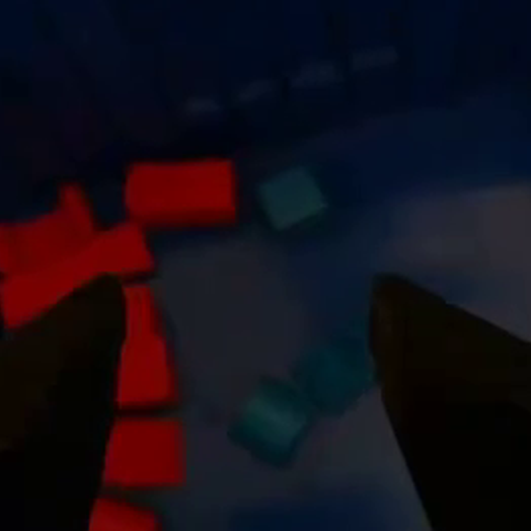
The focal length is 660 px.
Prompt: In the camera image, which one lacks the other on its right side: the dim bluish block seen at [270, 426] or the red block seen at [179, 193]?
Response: the dim bluish block

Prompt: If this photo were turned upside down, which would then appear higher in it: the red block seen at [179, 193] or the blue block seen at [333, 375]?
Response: the blue block

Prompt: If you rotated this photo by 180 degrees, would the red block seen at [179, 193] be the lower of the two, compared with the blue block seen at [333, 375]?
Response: yes

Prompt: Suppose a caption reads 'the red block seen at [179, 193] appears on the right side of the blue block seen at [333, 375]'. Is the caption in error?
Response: yes

